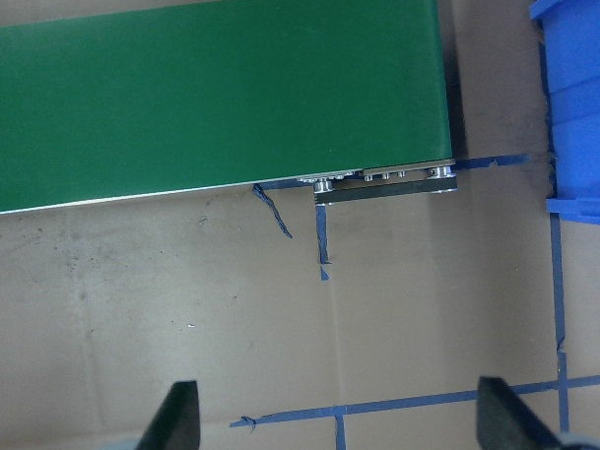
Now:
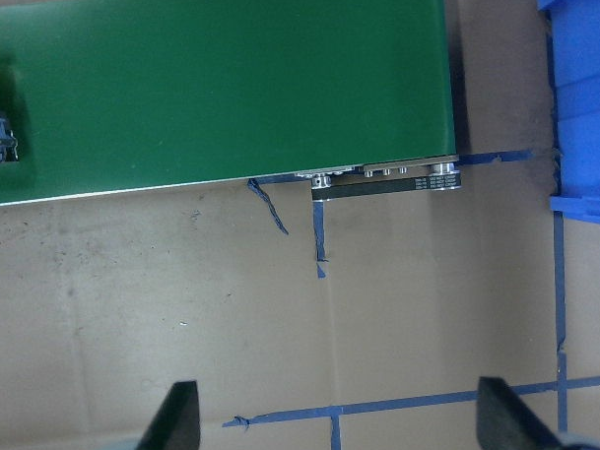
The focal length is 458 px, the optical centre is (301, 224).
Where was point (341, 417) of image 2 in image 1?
[345, 416]
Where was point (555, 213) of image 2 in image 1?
[551, 214]
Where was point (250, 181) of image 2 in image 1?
[255, 187]
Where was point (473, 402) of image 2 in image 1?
[473, 401]
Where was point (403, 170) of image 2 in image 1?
[401, 174]
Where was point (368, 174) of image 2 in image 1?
[369, 178]
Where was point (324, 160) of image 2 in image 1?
[325, 166]
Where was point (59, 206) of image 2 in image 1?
[72, 212]
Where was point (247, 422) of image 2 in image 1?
[254, 422]
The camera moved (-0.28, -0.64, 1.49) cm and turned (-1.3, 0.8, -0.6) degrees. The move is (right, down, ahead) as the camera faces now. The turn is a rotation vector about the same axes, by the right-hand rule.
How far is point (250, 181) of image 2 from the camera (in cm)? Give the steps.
In image 1: (255, 187)
Lens distortion: small
Without the rotation = (255, 187) rotated by (1.3, -0.8, 0.6) degrees = (249, 176)
Disparity in y = 176 - 181 = -5 px, too small to triangulate
Estimated depth ≈ 43.6 cm
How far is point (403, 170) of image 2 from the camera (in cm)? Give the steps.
In image 1: (401, 174)
Lens distortion: small
Without the rotation = (401, 174) rotated by (1.3, -0.8, 0.6) degrees = (395, 165)
Disparity in x = 395 - 403 = -8 px, too small to triangulate
Estimated depth ≈ 37.4 cm
